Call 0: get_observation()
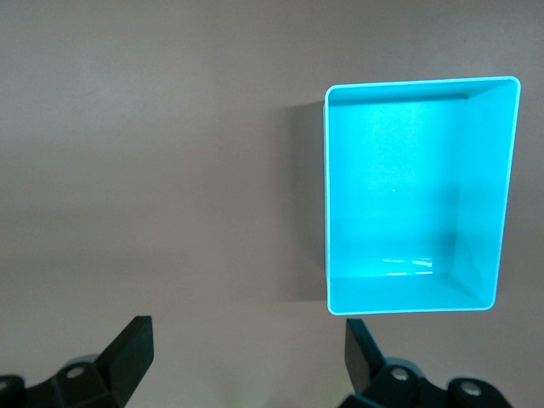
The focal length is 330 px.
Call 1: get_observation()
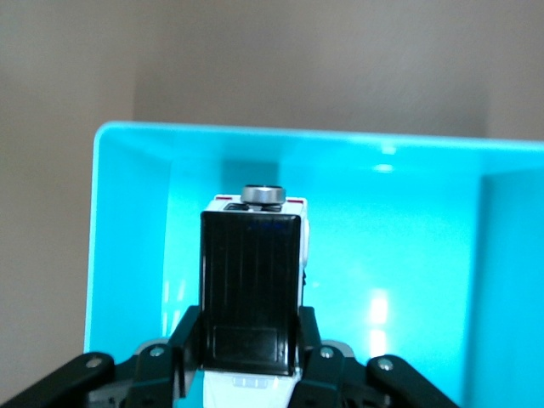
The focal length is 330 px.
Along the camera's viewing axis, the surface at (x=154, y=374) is 0.104 m out.
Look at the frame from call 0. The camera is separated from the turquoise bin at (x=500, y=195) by 0.440 m.
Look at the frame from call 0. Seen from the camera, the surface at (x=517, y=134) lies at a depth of 0.509 m.
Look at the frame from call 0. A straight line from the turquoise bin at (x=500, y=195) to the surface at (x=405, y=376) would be 0.435 m long.
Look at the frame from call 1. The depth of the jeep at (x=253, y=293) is 0.134 m.
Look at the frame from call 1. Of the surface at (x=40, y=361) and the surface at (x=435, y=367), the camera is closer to the surface at (x=435, y=367).
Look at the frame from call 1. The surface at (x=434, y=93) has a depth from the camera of 0.294 m.
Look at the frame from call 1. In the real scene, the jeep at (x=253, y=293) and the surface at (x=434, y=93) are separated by 0.260 m, point to point.
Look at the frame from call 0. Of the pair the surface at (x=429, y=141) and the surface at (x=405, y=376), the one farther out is the surface at (x=429, y=141).
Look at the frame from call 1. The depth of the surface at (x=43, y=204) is 0.345 m.
